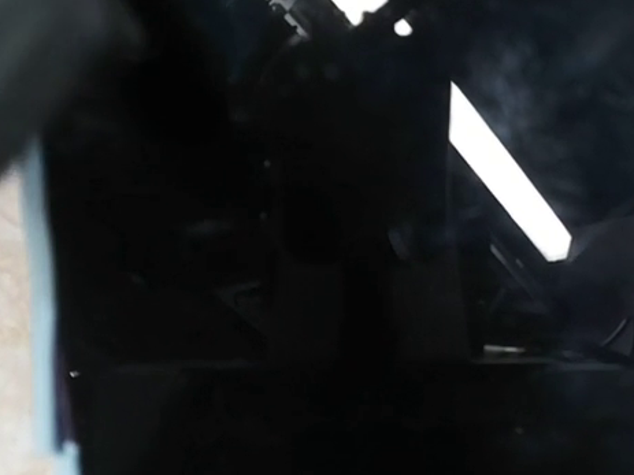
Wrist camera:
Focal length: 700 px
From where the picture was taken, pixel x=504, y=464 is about 0.072 m away.
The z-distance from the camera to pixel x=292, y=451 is 0.073 m.
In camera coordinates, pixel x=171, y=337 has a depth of 0.073 m.
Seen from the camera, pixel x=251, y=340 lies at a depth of 0.072 m.
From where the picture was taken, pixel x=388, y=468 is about 0.073 m away.
